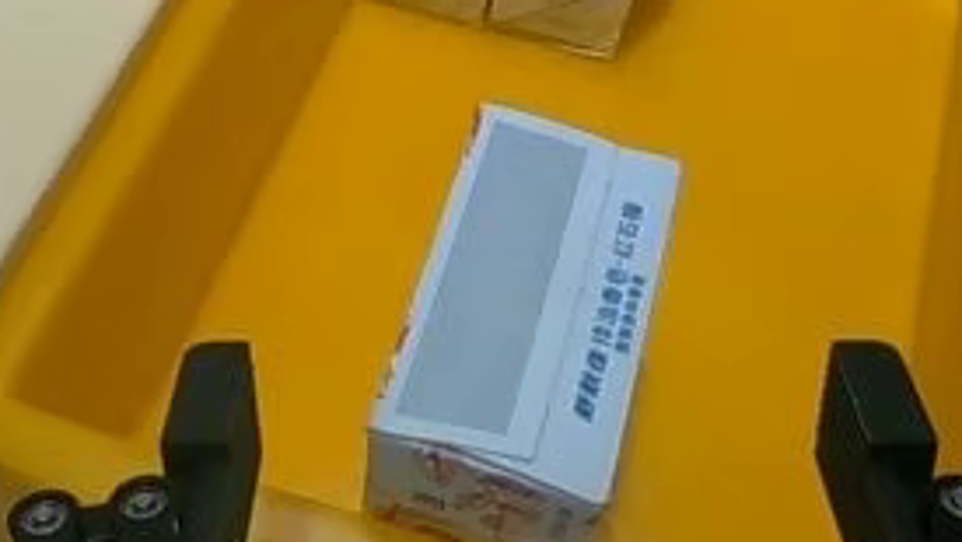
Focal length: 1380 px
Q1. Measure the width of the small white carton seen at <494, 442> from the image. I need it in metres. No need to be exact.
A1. 0.03 metres

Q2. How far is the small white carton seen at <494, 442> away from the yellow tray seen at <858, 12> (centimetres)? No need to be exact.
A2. 23 centimetres

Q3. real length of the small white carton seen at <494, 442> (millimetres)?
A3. 66 millimetres

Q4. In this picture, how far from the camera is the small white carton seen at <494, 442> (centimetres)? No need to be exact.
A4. 19 centimetres

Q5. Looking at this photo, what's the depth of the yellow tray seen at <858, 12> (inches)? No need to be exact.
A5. 15 inches

